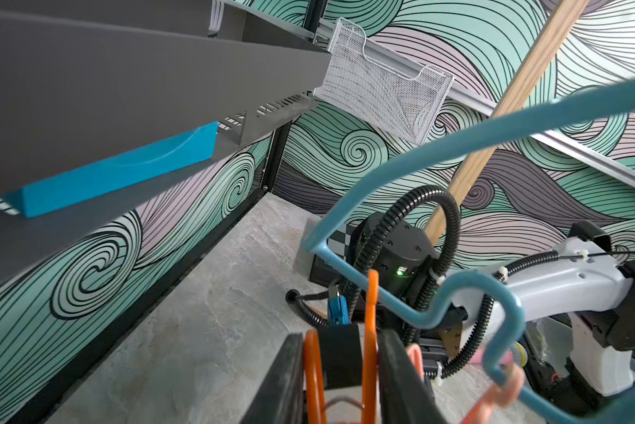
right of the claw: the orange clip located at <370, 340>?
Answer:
Yes
